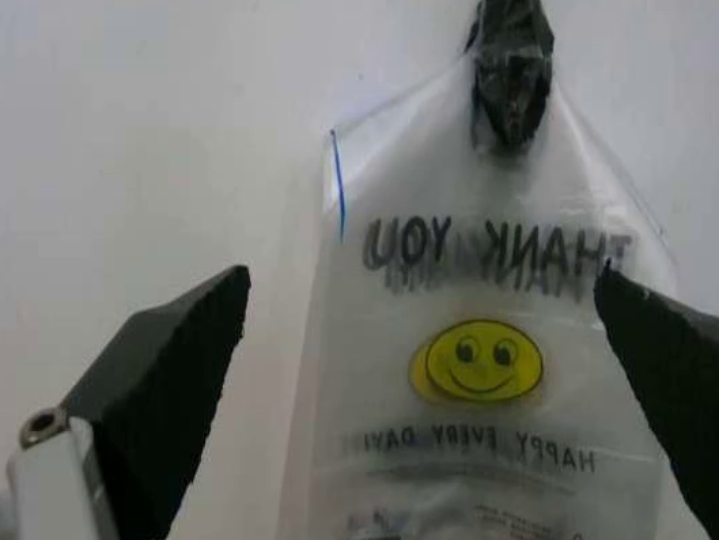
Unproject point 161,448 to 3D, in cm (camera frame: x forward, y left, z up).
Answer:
(8.6, 3.8, -2.5)

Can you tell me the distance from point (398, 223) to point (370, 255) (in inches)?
1.22

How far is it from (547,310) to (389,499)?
7.73 inches

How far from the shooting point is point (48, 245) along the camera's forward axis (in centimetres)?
35.8

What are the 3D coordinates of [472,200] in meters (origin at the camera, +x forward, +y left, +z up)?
(0.383, -0.099, 0.045)

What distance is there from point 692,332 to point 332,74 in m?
0.323

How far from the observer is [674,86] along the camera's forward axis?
1.394 ft

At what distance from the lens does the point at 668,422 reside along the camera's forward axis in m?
0.093

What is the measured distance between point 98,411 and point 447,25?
367 millimetres

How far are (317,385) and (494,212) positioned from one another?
188 mm

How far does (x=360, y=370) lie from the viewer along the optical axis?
0.375m

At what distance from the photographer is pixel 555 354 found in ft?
1.298

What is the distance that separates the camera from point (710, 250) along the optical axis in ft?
1.552

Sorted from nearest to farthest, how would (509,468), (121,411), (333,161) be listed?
(121,411) → (333,161) → (509,468)

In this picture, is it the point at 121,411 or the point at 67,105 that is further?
the point at 67,105

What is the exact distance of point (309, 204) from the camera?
0.387 meters

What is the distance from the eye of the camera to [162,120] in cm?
35.4

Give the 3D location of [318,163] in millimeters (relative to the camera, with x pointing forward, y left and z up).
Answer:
(382, 34, 68)

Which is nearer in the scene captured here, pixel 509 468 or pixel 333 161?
pixel 333 161

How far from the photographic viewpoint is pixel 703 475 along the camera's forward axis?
84mm

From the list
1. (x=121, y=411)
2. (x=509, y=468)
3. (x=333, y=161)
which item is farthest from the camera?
(x=509, y=468)

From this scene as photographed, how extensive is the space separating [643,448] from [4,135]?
560mm

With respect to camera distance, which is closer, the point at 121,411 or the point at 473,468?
the point at 121,411
